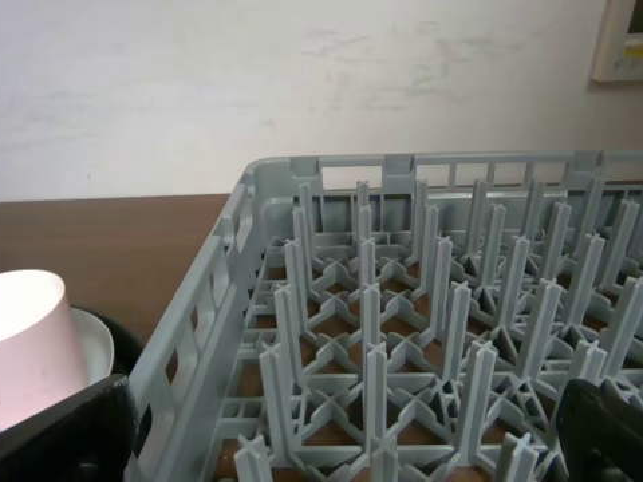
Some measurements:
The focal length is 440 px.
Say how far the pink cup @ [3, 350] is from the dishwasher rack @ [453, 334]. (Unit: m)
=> 0.258
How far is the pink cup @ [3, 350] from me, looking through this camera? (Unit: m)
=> 0.244
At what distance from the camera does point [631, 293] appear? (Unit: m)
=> 0.247
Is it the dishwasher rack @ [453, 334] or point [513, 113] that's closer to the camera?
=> dishwasher rack @ [453, 334]
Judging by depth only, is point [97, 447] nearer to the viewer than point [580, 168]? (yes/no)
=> yes
